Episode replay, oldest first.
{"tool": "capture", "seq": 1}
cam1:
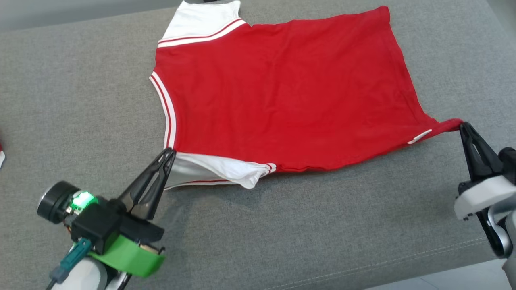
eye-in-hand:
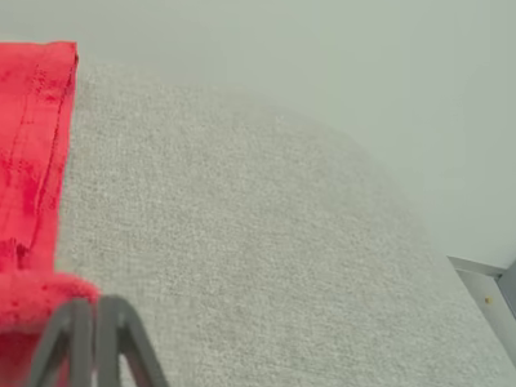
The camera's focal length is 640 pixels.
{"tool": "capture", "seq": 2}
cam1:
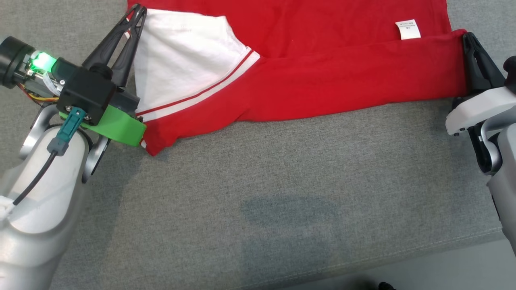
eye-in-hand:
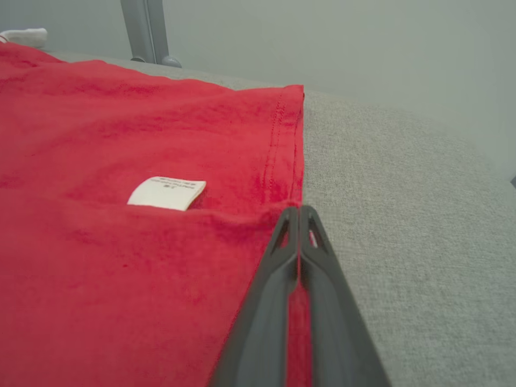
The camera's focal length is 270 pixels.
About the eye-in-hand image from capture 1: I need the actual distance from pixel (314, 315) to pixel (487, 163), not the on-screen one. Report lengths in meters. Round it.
around 0.66 m

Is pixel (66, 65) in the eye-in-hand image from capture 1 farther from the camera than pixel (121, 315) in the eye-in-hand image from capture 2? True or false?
true

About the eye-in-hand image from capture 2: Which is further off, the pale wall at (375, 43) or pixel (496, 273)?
the pale wall at (375, 43)

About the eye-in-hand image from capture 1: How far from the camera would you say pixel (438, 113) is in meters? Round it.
around 0.83 m

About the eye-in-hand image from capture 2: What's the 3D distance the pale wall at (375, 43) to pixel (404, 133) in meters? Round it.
around 0.34 m

